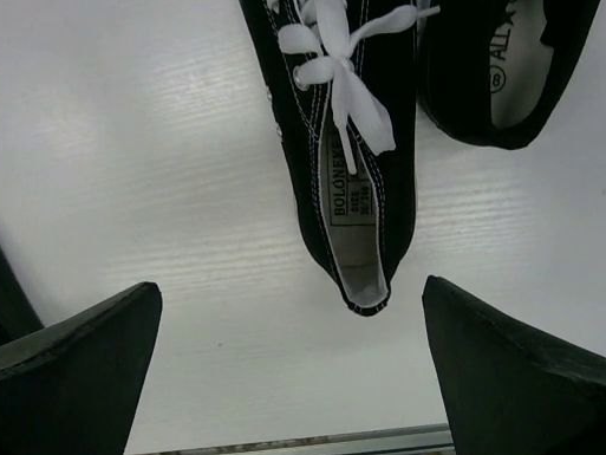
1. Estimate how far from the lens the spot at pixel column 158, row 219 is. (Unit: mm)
281 millimetres
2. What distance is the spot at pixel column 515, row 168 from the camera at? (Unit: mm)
251 millimetres
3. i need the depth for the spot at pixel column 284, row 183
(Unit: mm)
267 millimetres
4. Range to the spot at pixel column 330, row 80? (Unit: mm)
172 millimetres
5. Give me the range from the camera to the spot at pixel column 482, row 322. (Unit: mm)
102 millimetres
